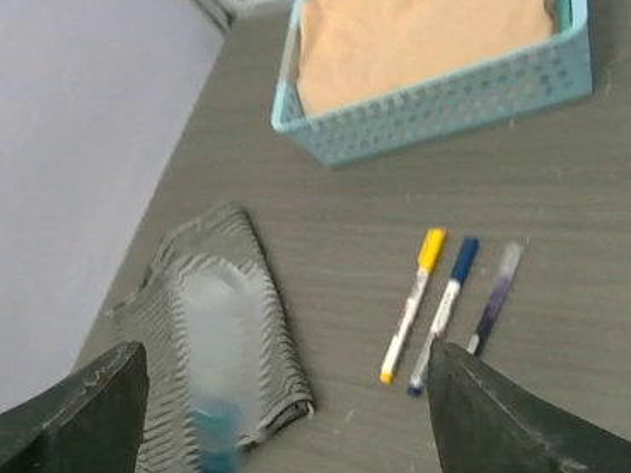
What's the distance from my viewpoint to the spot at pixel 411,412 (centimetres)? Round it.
Around 53 cm.
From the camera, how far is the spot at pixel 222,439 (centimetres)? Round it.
It's about 13 cm away.
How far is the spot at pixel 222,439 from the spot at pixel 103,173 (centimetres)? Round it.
Straight line: 81 cm.
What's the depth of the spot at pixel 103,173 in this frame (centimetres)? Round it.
88 cm.
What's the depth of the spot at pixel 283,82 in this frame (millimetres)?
It's roughly 687 mm from the lens.
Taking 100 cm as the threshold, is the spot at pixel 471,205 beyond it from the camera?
nope
